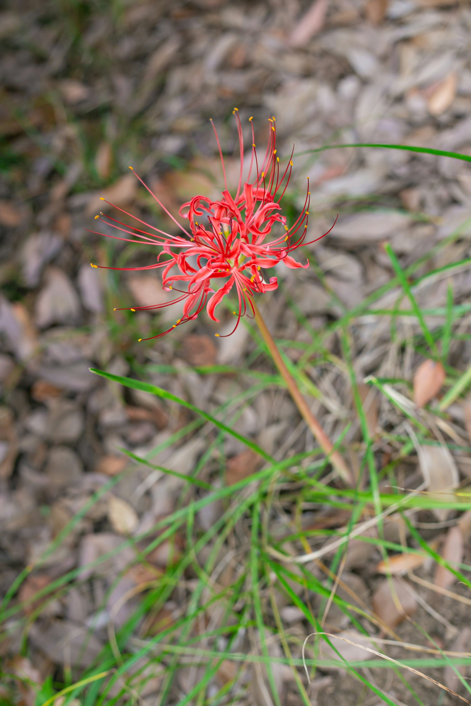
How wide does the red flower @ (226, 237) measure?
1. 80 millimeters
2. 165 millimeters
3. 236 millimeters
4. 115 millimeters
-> 2
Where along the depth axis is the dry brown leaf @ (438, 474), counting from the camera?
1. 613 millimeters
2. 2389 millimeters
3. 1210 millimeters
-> 1
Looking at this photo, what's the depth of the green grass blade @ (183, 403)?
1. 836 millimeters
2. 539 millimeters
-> 2
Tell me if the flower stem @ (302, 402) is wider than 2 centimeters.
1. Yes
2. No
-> 2
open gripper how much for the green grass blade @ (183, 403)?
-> 5 millimeters
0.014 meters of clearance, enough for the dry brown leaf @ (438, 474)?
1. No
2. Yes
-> 1
